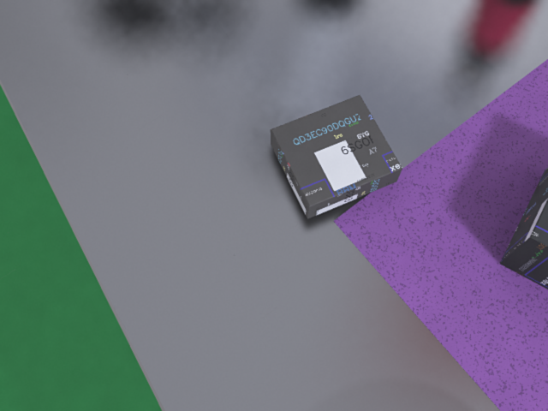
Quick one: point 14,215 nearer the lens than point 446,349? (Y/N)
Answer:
N.
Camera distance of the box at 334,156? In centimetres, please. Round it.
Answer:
50 cm.
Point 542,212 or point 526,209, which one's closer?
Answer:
Point 542,212.
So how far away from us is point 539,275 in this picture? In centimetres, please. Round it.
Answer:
48 cm.
